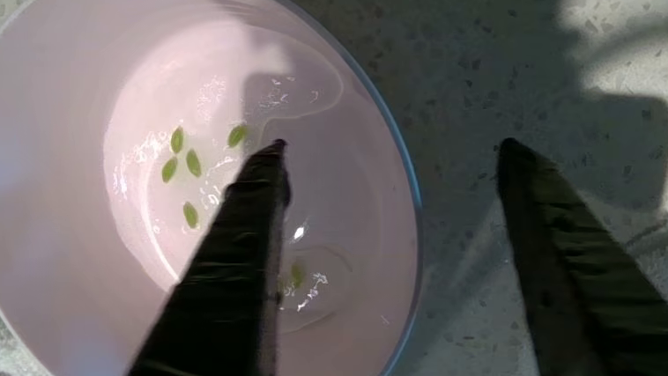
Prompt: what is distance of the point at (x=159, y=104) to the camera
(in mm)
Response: Around 174 mm

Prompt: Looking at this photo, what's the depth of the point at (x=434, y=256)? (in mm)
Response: Around 158 mm

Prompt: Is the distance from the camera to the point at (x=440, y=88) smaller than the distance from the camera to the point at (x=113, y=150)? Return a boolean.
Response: True

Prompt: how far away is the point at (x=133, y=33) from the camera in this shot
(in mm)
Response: Around 159 mm

